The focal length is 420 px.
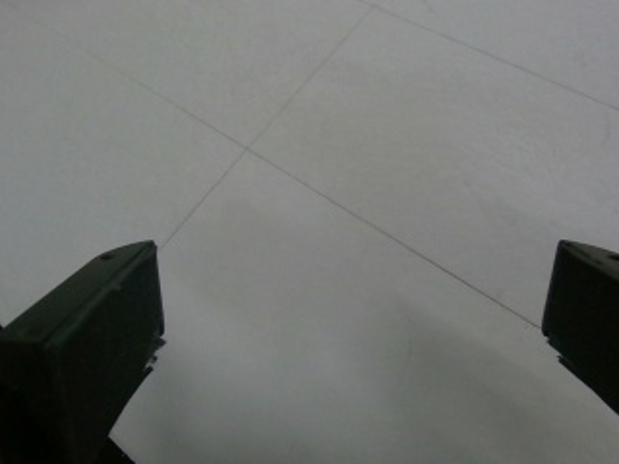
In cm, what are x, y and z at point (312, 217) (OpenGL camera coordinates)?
(0.1, 0.6, -16.0)

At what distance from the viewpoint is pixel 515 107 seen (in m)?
0.168

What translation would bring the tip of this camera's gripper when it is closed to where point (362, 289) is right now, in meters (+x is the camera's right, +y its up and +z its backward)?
(0.009, -0.014, -0.036)

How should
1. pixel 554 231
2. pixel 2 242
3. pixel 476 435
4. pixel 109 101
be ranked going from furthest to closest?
pixel 109 101, pixel 2 242, pixel 554 231, pixel 476 435

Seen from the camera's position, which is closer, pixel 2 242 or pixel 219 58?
pixel 2 242

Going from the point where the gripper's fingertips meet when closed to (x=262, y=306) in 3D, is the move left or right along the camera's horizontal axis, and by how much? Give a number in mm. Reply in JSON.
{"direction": "left", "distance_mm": 26}

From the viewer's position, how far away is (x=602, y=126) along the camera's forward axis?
0.161 m

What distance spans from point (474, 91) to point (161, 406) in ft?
0.555

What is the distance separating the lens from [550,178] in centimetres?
15.6

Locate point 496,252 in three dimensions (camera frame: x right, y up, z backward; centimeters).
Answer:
(6.6, -0.7, -14.8)

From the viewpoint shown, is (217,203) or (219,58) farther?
(219,58)

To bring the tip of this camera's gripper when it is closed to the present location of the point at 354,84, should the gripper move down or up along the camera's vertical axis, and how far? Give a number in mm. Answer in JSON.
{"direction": "up", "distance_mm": 70}

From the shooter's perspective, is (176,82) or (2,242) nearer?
(2,242)

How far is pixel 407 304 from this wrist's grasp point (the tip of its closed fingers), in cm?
4.4

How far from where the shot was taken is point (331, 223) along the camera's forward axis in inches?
6.24

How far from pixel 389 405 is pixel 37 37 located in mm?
234

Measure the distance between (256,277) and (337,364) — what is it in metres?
0.042

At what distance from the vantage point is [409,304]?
0.145m

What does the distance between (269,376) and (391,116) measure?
0.365 feet

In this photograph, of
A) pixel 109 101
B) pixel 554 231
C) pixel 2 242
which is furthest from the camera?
pixel 109 101

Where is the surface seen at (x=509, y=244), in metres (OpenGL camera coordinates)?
(0.071, -0.004, -0.148)

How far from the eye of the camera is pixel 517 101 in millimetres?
169

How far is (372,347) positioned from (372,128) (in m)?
0.087

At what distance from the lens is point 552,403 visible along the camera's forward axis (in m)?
0.128

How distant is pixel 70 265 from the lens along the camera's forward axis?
0.163 m

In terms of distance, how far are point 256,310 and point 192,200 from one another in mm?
52

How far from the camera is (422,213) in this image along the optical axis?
156 millimetres
